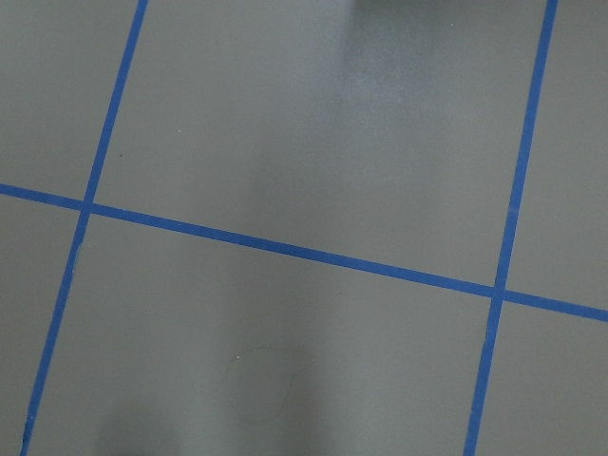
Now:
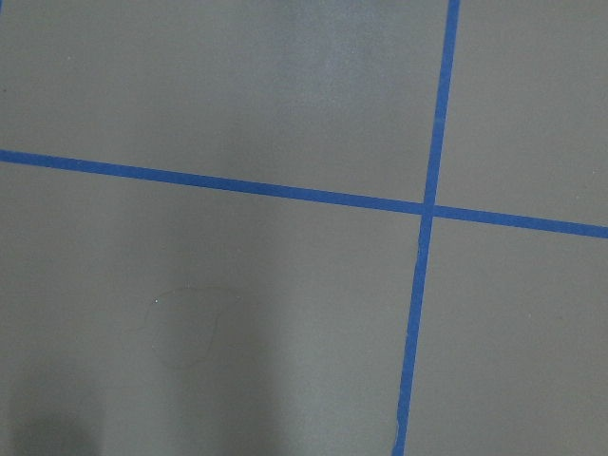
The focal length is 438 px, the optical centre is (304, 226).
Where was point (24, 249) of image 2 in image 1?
[124, 298]
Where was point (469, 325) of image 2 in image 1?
[533, 409]
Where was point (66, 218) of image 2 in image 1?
[163, 274]
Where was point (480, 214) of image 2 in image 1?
[548, 301]
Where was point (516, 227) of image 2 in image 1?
[584, 317]
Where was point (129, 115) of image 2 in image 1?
[228, 185]
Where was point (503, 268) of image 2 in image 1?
[570, 356]
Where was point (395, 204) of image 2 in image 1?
[467, 286]
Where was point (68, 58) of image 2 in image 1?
[179, 131]
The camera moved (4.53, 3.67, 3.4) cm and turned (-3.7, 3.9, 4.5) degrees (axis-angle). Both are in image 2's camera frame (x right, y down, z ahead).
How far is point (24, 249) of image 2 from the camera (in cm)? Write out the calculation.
Match in image 1: (124, 298)
Lens distortion: small
Without the rotation = (124, 298) rotated by (3.7, -3.9, -4.5) degrees = (95, 286)
Parallax in x = 95 - 24 = 71 px
Pixels from centre = 95 - 304 = -209 px
Depth = (focal length * move right - pixels from centre * move ahead) / parallax = (438 * 4.53 - (-209) * 3.4) / 71 = (1984.14 - (-710.6)) / 71 = 2694.74 / 71 = 38.0 cm
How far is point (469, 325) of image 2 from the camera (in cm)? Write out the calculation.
Match in image 1: (533, 409)
Lens distortion: small
Without the rotation = (533, 409) rotated by (3.7, -3.9, -4.5) degrees = (503, 355)
Parallax in x = 503 - 469 = 34 px
Pixels from centre = 503 - 304 = 199 px
Depth = (focal length * move right - pixels from centre * move ahead) / parallax = (438 * 4.53 - 199 * 3.4) / 34 = (1984.14 - 676.6) / 34 = 1307.54 / 34 = 38.5 cm
